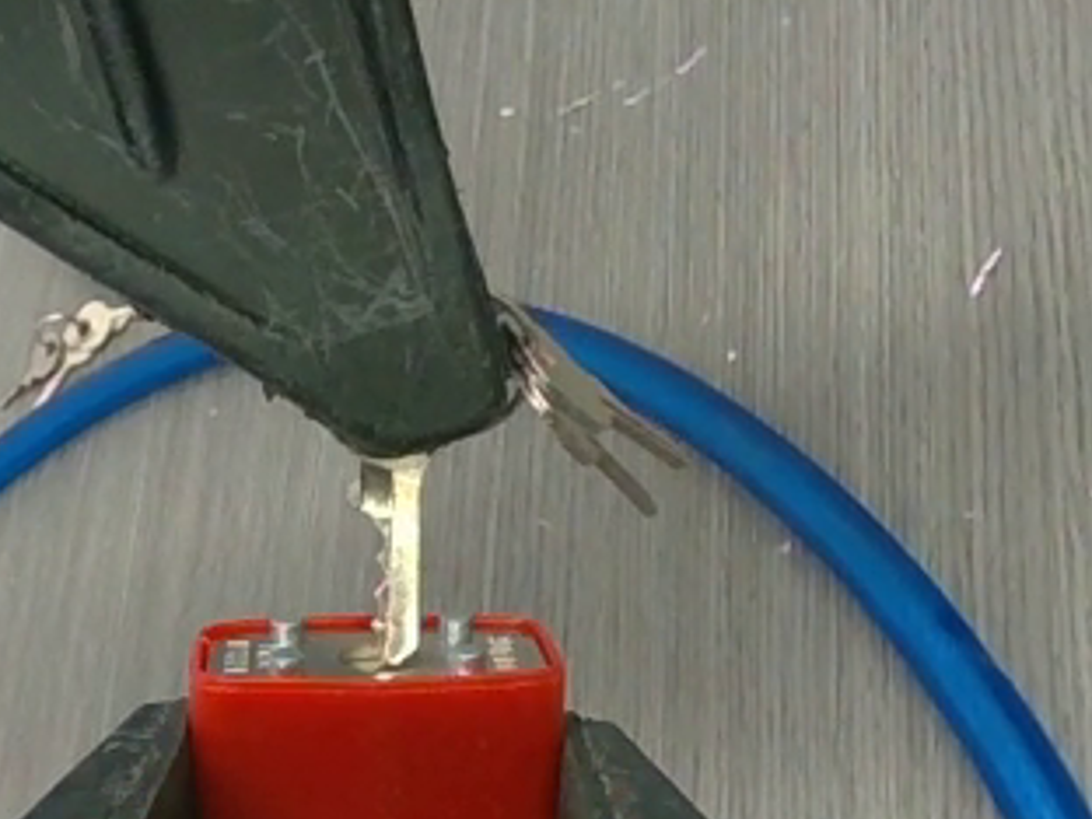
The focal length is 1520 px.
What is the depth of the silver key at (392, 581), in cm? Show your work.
Real span: about 2.0 cm
Endpoints: (392, 460), (392, 666)
Apparent span = 666 - 460 = 206 px
Depth = focal length * real span / apparent span = 1520 * 2.0 / 206 = 14.8 cm
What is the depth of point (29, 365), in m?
0.464
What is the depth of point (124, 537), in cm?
41.1
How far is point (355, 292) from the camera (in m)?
0.132
